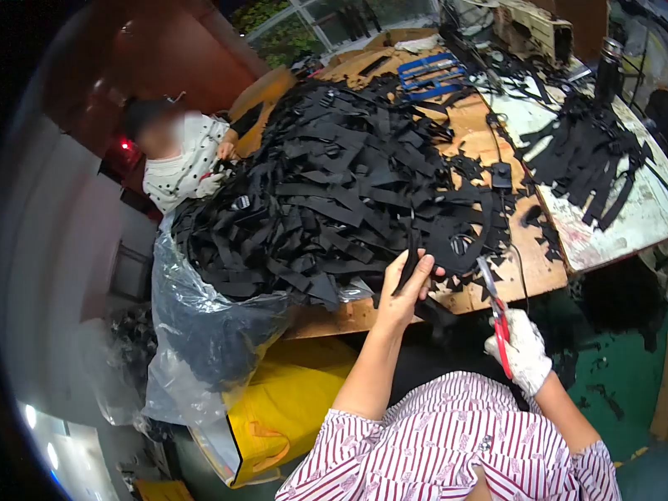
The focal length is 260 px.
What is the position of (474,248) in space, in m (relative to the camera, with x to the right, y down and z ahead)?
(0.263, -0.005, 0.435)

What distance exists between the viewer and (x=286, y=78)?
1920 mm

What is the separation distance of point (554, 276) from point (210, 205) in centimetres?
73.0

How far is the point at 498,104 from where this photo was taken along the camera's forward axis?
1.751 ft

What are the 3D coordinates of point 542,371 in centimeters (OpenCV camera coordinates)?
(28.6, 17.6, 24.6)

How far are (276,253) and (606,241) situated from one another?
25.98 inches

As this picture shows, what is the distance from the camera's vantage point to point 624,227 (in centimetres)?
26.5

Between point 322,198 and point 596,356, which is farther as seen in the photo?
point 596,356

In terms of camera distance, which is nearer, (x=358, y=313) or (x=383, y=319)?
(x=383, y=319)

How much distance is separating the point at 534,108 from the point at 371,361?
76.2cm

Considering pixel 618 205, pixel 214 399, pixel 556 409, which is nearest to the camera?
pixel 556 409

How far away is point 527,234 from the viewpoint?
41.0 cm

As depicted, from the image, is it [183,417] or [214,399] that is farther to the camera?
[183,417]

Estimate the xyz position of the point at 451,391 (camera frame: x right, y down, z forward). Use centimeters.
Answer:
(19.5, 24.8, 36.5)

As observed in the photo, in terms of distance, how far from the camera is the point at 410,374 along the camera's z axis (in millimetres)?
469

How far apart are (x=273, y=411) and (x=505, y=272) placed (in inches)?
29.42

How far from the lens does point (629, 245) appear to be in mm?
251

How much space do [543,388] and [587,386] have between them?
35.89 inches

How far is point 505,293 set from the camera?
15.74 inches

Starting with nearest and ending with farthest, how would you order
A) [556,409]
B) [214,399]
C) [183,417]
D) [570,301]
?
[556,409], [214,399], [183,417], [570,301]

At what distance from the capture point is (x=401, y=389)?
47.2cm

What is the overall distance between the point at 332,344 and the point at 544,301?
3.200 ft

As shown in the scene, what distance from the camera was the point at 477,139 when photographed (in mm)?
544
